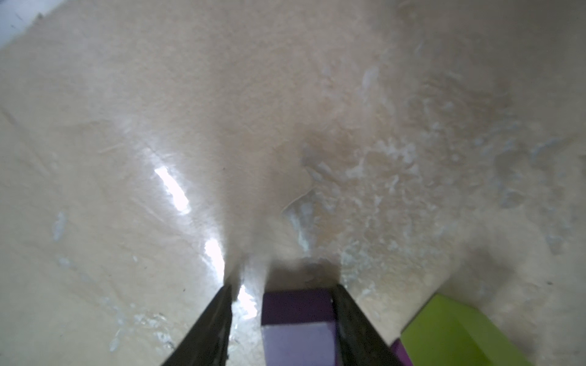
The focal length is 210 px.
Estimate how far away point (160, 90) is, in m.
0.07
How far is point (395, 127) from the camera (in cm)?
7.1
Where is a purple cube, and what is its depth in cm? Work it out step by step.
Position in the image: (298, 318)
Endpoints: (261, 327), (335, 327)
Size in the image = 335 - 261 = 74 px
True size ≈ 2.9 cm
Distance from the camera = focal length · true size / size in the image = 210 · 2.9 / 74 = 8.2 cm
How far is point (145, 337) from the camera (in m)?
0.10
